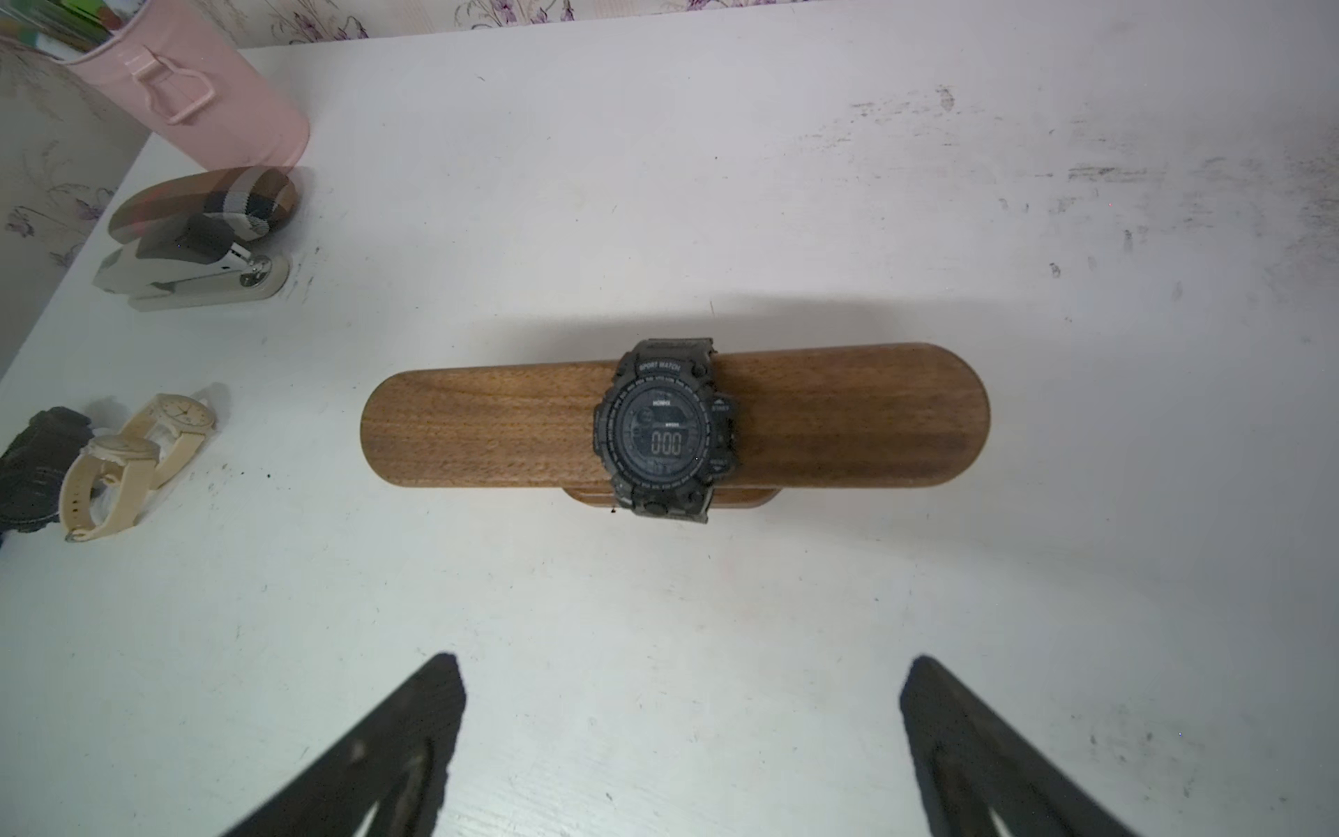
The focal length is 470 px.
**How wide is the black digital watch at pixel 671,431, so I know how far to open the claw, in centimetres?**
The black digital watch at pixel 671,431: about 5.1cm.

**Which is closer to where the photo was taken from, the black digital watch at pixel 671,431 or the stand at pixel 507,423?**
The black digital watch, it seems.

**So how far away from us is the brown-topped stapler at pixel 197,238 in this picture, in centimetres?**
Around 32.9cm.

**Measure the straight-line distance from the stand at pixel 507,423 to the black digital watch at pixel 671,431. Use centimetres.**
Roughly 7.6cm.

